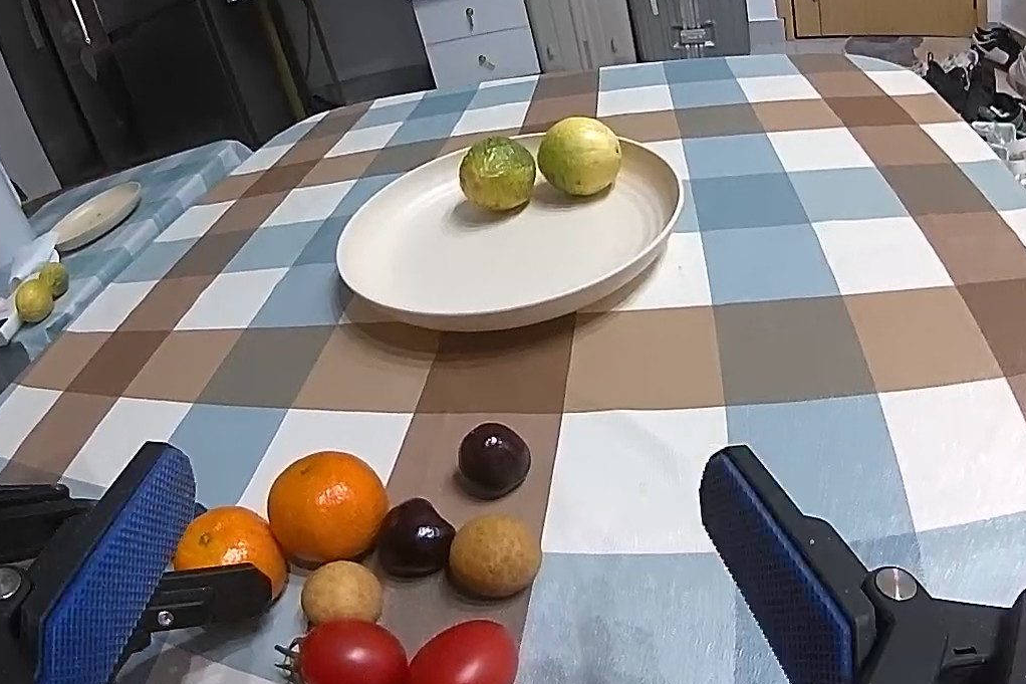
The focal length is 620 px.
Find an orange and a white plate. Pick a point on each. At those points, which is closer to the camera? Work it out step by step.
Orange: pixel (326, 500), depth ≈ 19.2 cm
White plate: pixel (444, 264), depth ≈ 35.3 cm
Compare the depths: 19.2 < 35.3
Closer to the camera: orange
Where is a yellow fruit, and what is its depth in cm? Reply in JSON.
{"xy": [343, 591], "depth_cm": 17.4}
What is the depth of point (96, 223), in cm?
88.7
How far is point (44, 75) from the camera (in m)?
2.29
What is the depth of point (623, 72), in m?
0.57
